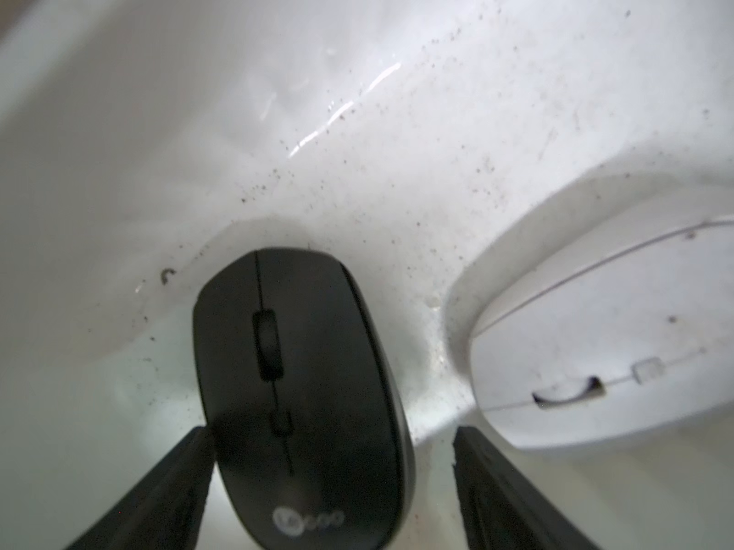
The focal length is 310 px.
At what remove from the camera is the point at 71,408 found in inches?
3.95

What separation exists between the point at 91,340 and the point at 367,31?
12.6 centimetres

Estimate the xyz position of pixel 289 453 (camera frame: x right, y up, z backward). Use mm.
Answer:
(-22, -47, -86)

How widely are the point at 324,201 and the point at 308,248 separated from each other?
0.58 inches

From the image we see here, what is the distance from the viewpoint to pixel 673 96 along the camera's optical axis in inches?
3.89

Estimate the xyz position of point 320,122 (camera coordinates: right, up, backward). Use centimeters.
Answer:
(-1.4, 4.2, -8.9)

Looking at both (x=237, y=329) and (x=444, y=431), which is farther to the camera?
(x=444, y=431)

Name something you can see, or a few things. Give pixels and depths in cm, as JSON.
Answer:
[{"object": "black mouse", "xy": [297, 395], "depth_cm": 8.6}, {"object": "storage box", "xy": [340, 119], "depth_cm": 9.0}]

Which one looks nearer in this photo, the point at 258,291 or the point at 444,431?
the point at 258,291

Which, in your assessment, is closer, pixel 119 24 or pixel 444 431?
pixel 119 24

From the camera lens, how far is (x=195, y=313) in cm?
9.2

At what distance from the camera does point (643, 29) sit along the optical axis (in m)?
0.094

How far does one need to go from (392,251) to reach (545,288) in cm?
4.4

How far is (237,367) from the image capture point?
88mm

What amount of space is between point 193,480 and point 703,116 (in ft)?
0.579

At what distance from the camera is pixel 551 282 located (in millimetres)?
92

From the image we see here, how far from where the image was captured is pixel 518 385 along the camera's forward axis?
99mm

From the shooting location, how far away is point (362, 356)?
0.085 meters
